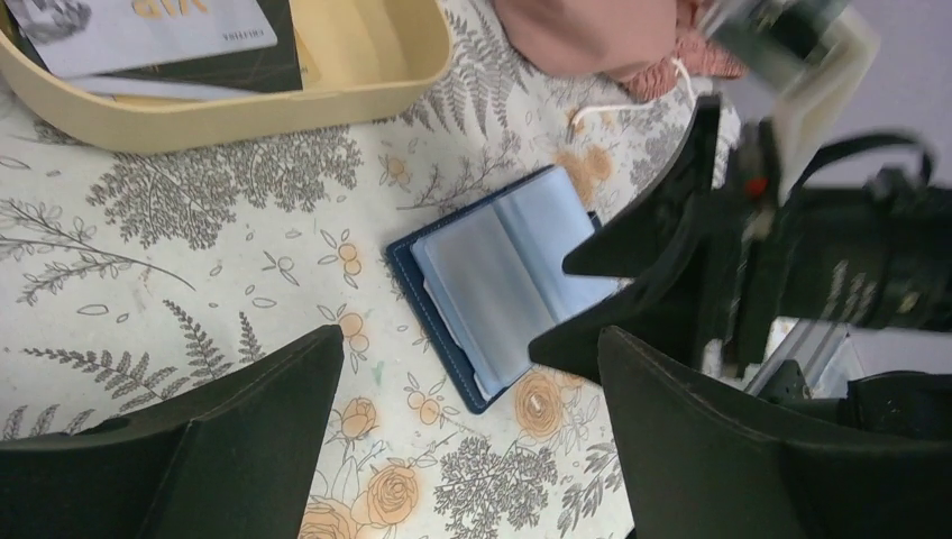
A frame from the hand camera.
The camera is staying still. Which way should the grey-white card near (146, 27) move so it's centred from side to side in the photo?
Right
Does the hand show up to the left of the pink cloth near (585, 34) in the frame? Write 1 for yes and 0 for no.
1
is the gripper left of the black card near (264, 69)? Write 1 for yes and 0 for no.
0
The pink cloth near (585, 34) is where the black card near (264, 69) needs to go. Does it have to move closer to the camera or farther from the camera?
Farther
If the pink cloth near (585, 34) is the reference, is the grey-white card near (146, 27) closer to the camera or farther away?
Closer
